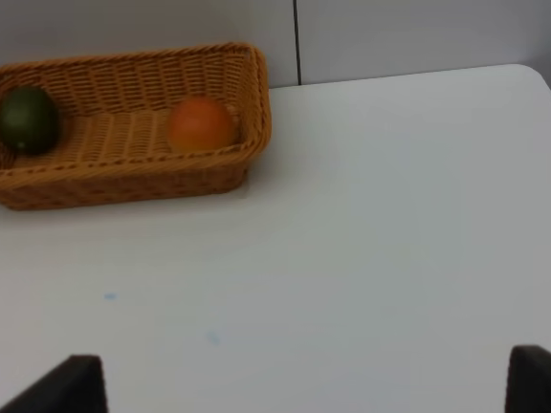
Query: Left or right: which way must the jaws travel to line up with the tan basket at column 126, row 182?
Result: left
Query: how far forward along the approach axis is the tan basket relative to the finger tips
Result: ~39.4 cm
